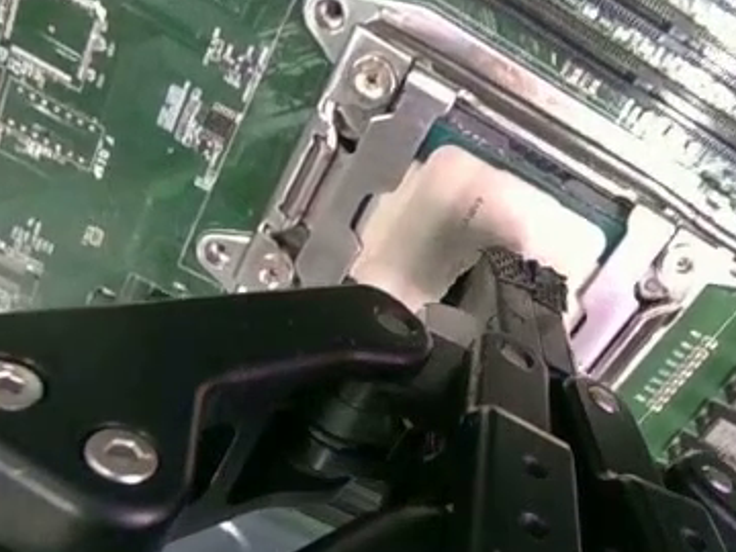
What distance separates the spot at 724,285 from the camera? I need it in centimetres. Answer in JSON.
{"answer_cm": 16.1}
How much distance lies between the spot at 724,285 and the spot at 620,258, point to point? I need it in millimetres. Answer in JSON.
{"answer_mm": 25}
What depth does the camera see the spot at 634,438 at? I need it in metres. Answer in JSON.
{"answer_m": 0.114}
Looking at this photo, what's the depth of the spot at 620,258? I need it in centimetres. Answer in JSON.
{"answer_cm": 15.6}
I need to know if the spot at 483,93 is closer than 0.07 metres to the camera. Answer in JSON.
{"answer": false}
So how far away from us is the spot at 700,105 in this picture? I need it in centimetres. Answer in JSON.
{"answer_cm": 14.6}
